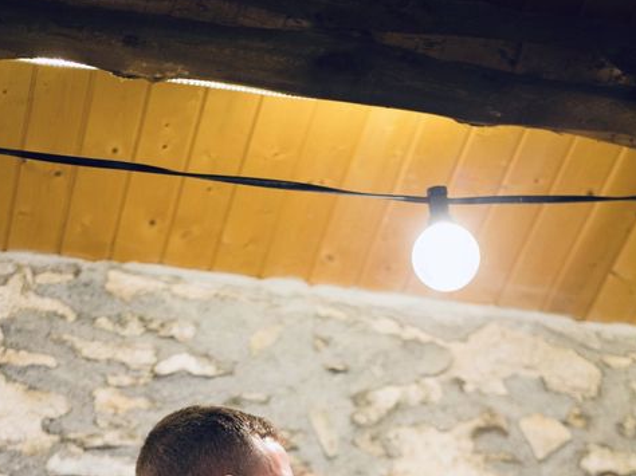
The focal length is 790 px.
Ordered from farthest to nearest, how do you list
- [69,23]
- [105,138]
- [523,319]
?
[523,319]
[105,138]
[69,23]

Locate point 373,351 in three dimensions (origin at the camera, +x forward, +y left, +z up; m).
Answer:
(3.20, -0.23, -0.46)

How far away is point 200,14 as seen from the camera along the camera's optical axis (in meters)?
2.26

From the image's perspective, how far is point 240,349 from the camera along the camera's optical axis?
307cm

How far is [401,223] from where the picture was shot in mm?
3175

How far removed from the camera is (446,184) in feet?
10.2

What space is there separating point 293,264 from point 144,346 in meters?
0.69

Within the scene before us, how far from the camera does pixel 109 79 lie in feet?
9.09

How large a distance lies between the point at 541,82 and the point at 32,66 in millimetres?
1692

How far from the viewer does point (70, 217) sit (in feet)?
9.99

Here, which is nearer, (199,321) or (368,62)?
(368,62)

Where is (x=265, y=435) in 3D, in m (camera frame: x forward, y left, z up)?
(2.23, 0.15, -0.56)

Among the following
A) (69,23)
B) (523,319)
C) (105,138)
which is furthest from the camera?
(523,319)

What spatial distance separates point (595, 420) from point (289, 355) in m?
1.30

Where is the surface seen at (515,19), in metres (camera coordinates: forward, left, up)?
(2.55, -0.63, 0.70)

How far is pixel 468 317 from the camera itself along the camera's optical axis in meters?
3.38

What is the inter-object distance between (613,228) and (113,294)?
204 cm

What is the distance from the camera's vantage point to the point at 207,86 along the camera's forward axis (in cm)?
280

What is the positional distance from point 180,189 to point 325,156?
1.86 feet

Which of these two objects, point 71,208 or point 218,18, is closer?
point 218,18

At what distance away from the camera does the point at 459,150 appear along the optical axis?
9.90ft

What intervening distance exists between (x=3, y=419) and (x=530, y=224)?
2128 mm
